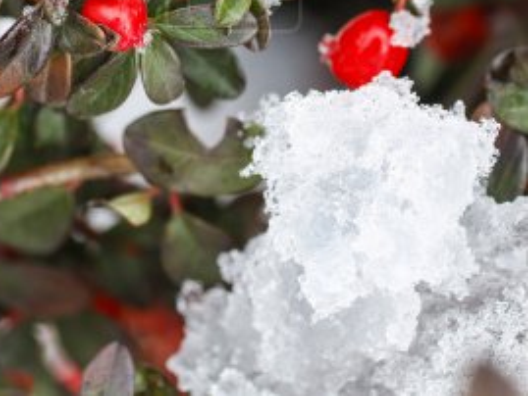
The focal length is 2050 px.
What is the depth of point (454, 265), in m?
0.164
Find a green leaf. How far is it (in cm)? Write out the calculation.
Position in the image: (187, 155)
Opposite edges: (124, 138), (256, 179)
Apparent span = √((256 - 124)² + (179 - 138)²) = 138 px
True span ≈ 1.2 cm
Distance = focal length · true span / apparent span = 2050 · 1.2 / 138 = 17.8 cm
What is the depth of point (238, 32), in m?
0.164
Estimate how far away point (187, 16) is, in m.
0.165
